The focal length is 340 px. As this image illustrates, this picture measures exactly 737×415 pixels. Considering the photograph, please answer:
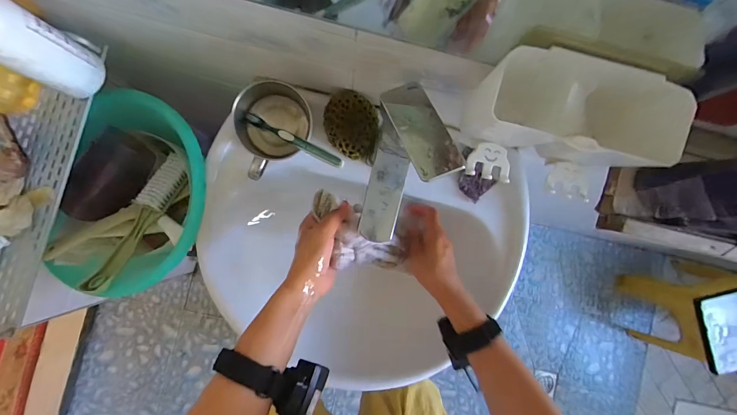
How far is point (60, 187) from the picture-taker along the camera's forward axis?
0.439 metres

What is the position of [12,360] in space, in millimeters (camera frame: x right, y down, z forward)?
(-1137, 489, 1082)

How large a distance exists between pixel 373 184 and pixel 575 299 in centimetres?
129.0

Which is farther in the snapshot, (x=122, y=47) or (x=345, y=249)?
(x=122, y=47)

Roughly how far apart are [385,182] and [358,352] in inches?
13.46

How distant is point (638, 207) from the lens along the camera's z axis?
0.347 metres

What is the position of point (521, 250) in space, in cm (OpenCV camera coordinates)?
(23.3, 6.6, 51.5)

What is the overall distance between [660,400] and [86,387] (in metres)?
2.095

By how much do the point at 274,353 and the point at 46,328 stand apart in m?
1.244

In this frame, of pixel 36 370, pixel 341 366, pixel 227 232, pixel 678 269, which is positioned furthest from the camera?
pixel 678 269

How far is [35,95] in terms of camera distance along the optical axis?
1.444 feet

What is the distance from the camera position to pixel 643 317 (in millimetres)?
1340

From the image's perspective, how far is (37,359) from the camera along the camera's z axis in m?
1.094

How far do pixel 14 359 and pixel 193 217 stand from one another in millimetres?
1169

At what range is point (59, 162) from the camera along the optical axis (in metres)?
0.442

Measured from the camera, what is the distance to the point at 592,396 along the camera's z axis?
1.313 meters

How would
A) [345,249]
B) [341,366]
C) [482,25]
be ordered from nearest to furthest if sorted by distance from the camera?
[482,25], [345,249], [341,366]

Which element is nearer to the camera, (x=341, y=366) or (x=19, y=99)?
(x=19, y=99)

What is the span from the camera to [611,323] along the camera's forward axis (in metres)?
1.324

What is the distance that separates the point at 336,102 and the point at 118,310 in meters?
1.186

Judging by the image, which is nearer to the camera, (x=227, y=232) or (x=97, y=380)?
(x=227, y=232)

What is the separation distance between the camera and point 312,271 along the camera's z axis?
374 mm

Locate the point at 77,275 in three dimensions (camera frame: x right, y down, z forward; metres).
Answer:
(-0.425, 0.099, 0.495)
